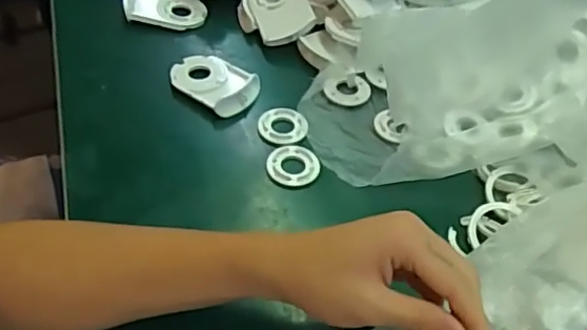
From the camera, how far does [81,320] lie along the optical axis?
38.9 centimetres

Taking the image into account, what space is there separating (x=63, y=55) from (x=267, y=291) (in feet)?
1.168

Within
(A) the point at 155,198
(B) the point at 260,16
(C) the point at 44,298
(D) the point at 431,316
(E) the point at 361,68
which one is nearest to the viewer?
(D) the point at 431,316

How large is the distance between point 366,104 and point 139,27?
0.822 ft

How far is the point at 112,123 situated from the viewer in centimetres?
55.6

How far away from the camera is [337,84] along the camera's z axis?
606mm

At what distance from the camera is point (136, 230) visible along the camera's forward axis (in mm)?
408

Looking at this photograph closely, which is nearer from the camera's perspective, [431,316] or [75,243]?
[431,316]

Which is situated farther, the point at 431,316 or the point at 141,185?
the point at 141,185

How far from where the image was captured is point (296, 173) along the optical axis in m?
0.527

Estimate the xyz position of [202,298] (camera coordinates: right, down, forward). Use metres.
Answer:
(-0.056, 0.082, 0.382)

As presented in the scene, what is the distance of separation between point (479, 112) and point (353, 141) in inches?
4.64

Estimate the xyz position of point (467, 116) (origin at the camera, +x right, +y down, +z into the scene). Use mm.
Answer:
(158, -44, 566)

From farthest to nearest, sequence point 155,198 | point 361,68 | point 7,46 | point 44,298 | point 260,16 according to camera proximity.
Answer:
point 7,46
point 260,16
point 361,68
point 155,198
point 44,298

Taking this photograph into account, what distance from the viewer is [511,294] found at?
43.6cm

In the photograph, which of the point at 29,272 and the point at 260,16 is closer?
the point at 29,272

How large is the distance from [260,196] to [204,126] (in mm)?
95

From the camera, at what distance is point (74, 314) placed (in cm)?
38.5

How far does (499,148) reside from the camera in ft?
1.748

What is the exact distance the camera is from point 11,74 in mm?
1812

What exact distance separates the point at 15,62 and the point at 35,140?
363 millimetres

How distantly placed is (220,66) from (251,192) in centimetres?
15.3

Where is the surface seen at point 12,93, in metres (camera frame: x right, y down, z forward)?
(-0.823, -0.211, 1.826)
